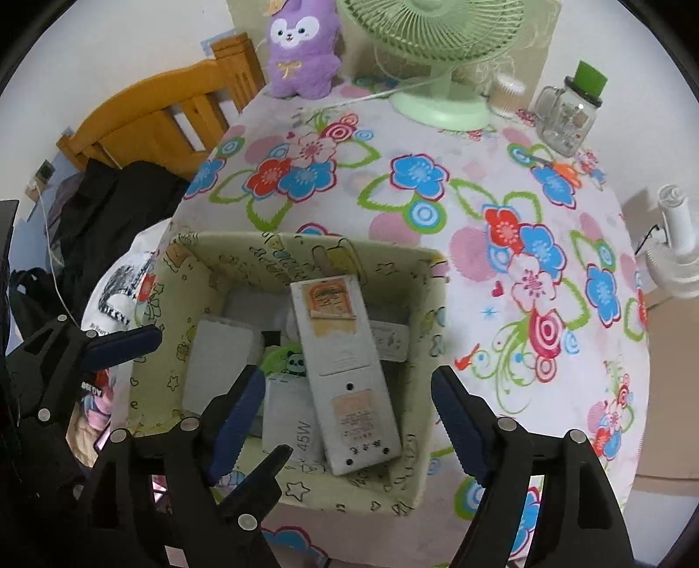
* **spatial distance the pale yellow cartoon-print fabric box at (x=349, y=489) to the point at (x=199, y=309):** 0.183 m
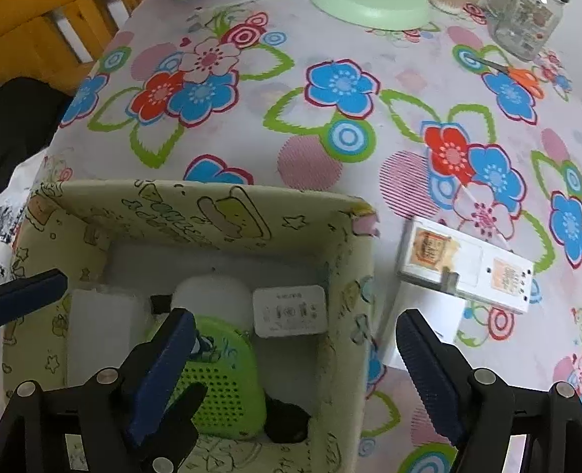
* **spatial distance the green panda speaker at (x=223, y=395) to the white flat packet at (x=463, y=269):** 0.186 m
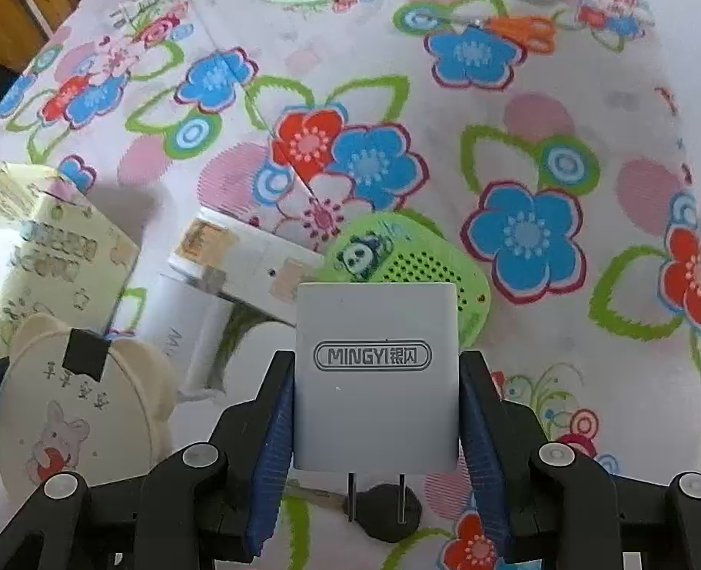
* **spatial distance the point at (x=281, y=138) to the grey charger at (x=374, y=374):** 0.266 m
